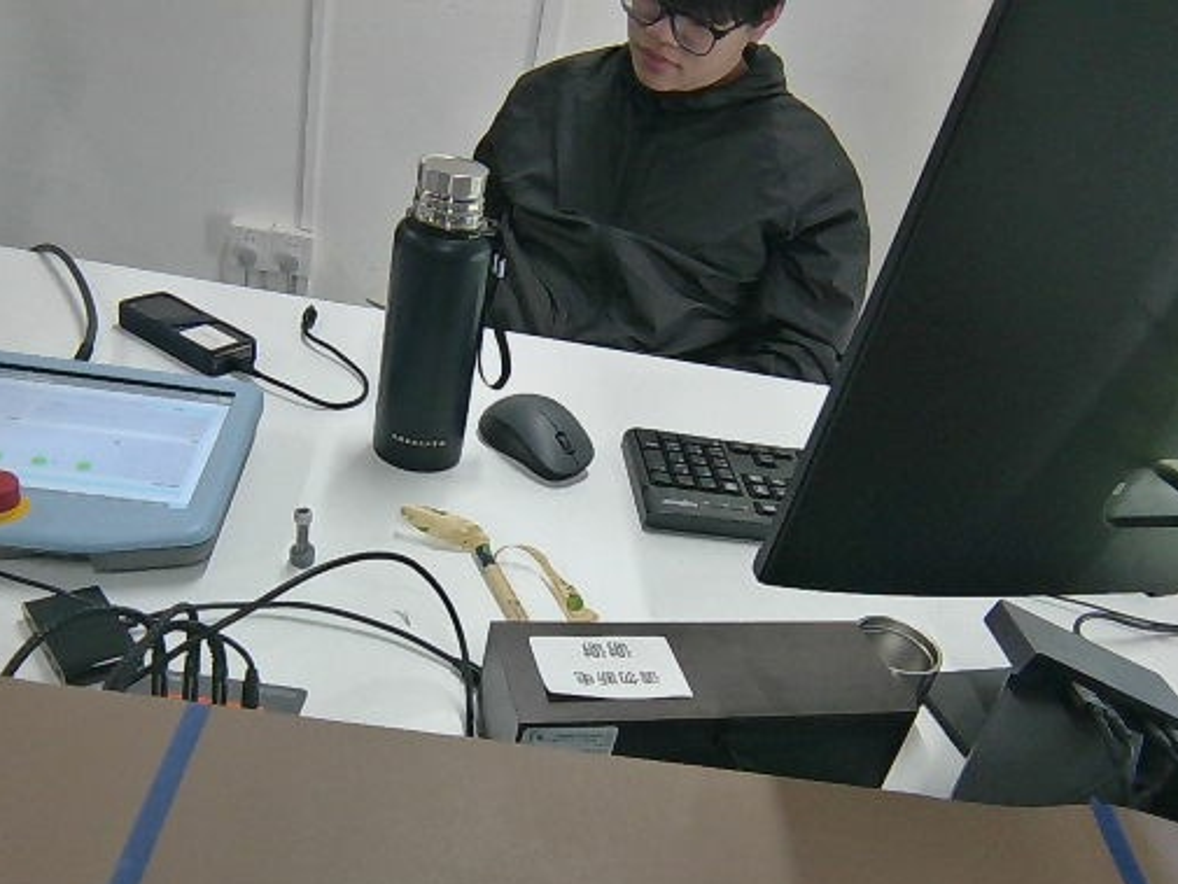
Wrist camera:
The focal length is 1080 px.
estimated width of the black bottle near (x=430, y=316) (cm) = 7
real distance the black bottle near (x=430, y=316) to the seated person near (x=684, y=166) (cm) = 70
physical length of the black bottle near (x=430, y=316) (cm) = 23
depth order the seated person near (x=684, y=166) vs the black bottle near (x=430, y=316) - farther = seated person
